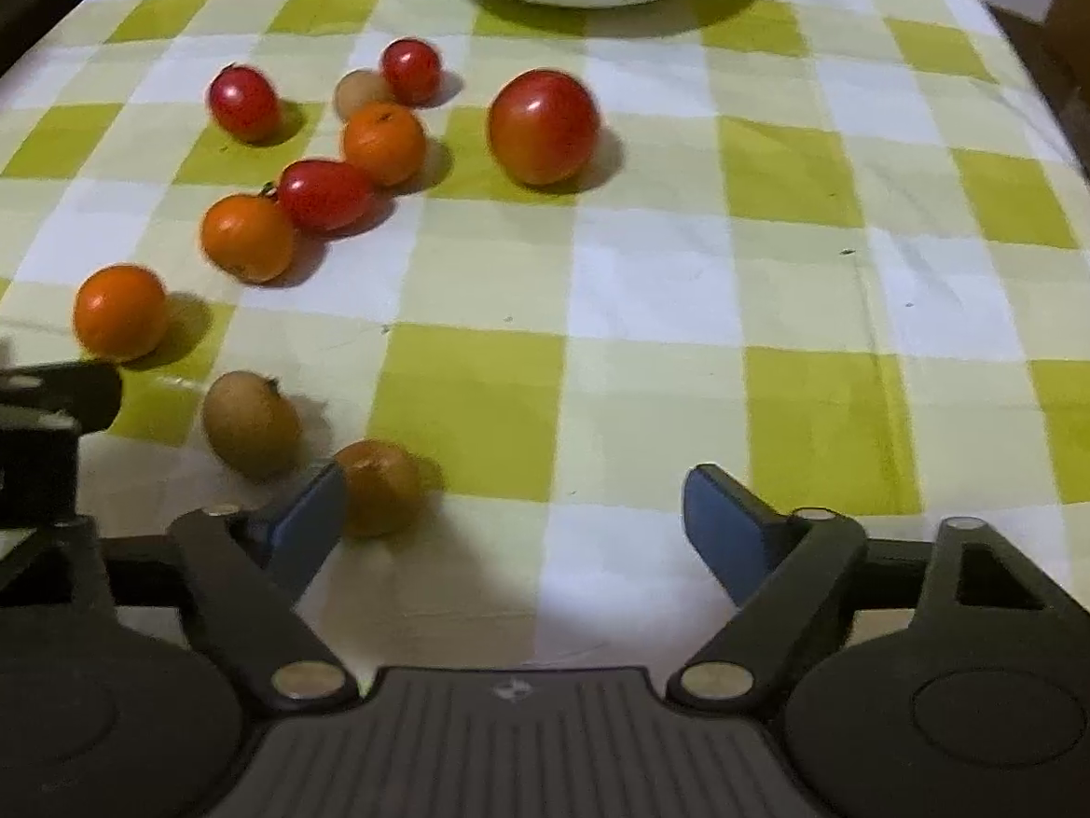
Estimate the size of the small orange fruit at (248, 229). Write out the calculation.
Real size ≈ 2.9 cm
Endpoints: (248, 194), (248, 282)
Size in pixels = 282 − 194 = 88 px
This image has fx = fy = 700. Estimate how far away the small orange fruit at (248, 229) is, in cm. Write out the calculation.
Depth = focal length × real size ÷ size in pixels = 700 × 2.9 ÷ 88 = 23.1 cm
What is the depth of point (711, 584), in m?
0.169
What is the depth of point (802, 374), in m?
0.206
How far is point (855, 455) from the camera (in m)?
0.188
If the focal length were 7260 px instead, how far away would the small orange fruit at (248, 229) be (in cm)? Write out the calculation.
Depth = focal length × real size ÷ size in pixels = 7260 × 2.9 ÷ 88 = 239.2 cm
